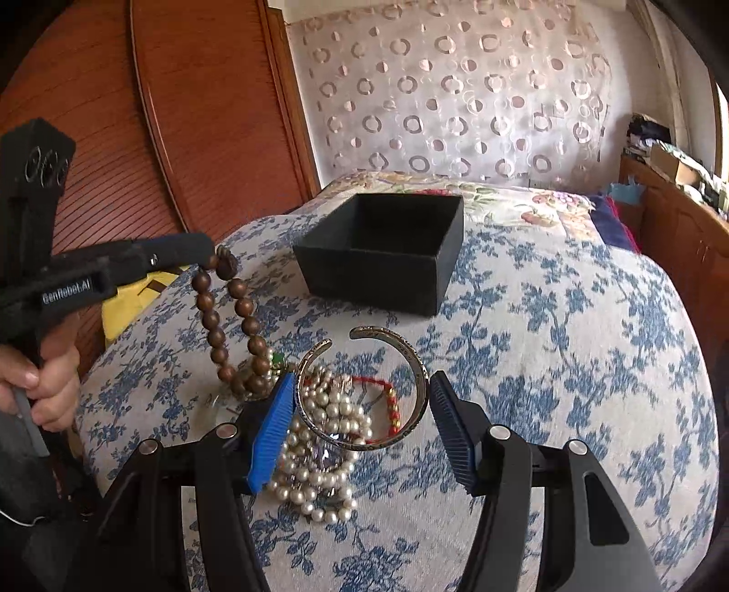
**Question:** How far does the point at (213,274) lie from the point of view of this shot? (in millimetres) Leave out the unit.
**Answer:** 358

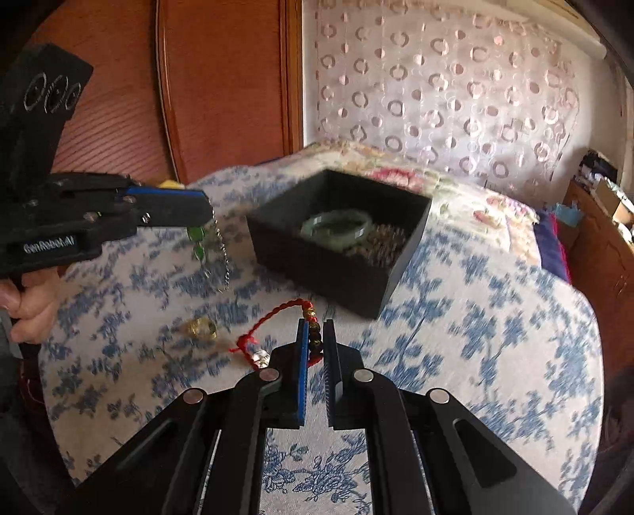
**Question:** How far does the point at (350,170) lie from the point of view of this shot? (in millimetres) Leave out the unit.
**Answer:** 1145

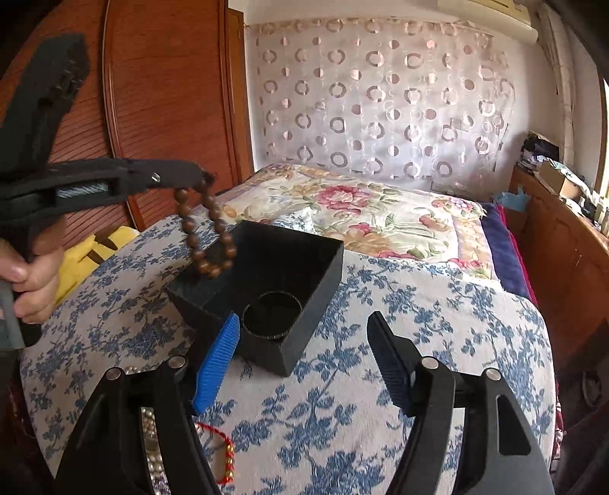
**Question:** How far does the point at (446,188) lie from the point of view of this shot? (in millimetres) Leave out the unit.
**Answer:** 1686

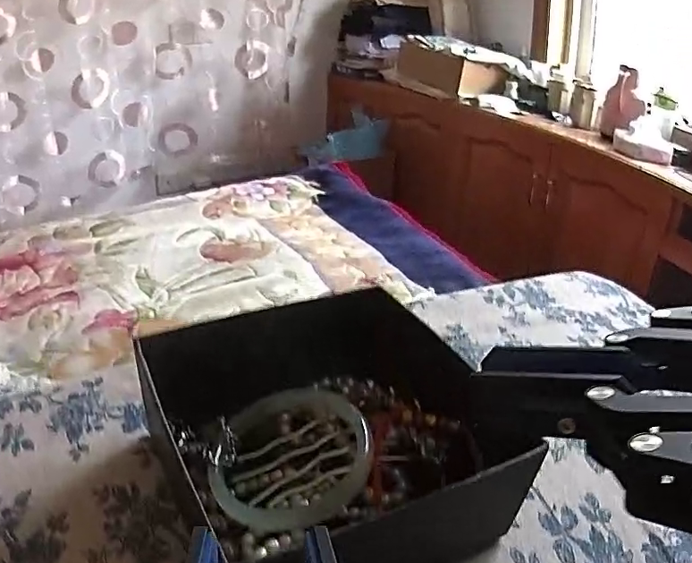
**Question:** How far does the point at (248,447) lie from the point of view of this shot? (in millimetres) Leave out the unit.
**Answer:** 234

